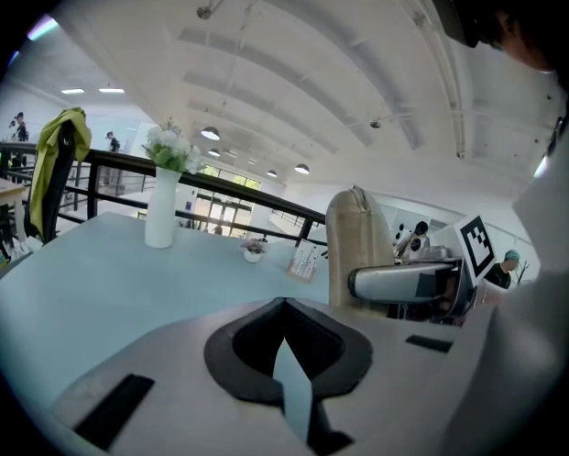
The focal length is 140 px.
So how far is the small pot at [255, 256] from the white vase at [160, 216], in feet? Answer in a sentence.
The 3D distance between the small pot at [255, 256] and the white vase at [160, 216] comes to 1 ft.
Point [265, 127] is how far from the card stand at [305, 262], in feet? Answer in a sentence.
The distance from the card stand at [305, 262] to point [265, 127] is 16 ft.
Report the depth value at point [327, 137]. Measure in feet. Answer in a sentence.
The z-distance from the camera to point [327, 137] is 12 ft.
